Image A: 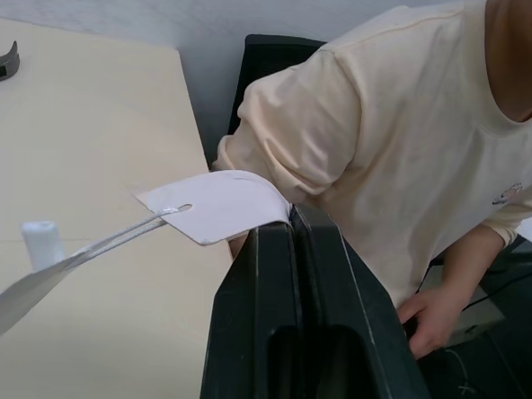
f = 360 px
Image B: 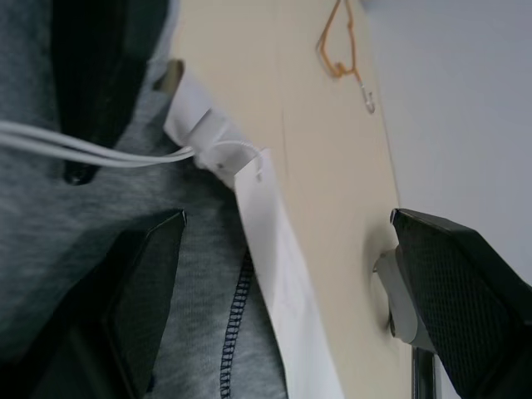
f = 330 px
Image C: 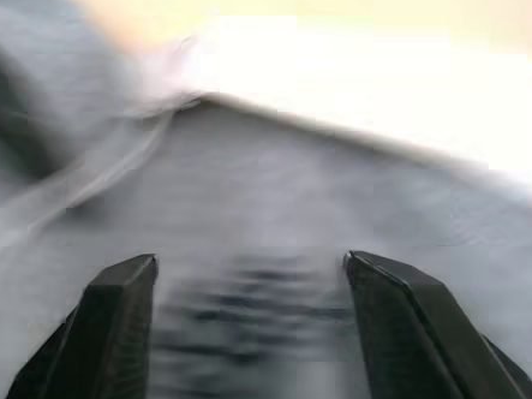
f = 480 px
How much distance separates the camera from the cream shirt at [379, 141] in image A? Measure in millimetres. About 419 mm.
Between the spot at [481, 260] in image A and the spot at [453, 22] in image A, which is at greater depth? The spot at [481, 260] in image A.
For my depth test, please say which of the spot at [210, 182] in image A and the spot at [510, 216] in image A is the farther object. The spot at [510, 216] in image A.
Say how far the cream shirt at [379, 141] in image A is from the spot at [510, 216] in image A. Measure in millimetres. About 351 mm.
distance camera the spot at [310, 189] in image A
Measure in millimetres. About 443 mm.
